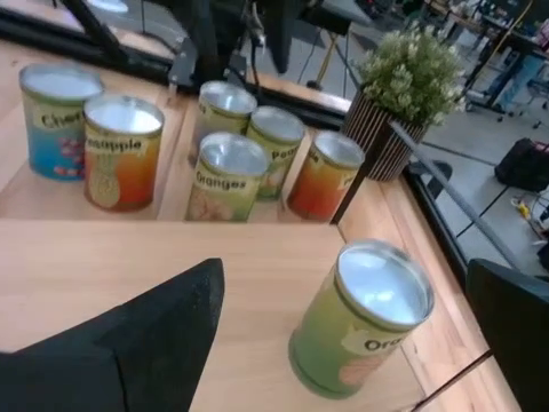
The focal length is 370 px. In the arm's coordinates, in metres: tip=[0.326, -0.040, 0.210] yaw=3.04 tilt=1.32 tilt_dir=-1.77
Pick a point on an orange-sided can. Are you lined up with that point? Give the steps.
Orange-sided can: at (335, 158)
Spot straight below the gripper: below the image
Offset right in the image ~ 0.058 m
Offset up in the image ~ 0.311 m
Image right, in the arm's axes = (cos(yaw), sin(yaw)) = (cos(3.04), sin(3.04)) = (-0.995, 0.101)
Image up, in the arm's axes = (-sin(yaw), cos(yaw)) = (-0.101, -0.995)
Move = offset right * image right + offset up * image up = 0.058 * (-0.995, 0.101) + 0.311 * (-0.101, -0.995) = (-0.089, -0.304) m
New position = tip + move = (0.326, -0.040) + (-0.089, -0.304) = (0.237, -0.344) m
Length of the move = sqrt((-0.089)**2 + (-0.304)**2) = 0.317 m
Lined up (within 0.02 m)? 0.317 >= 0.02, so no
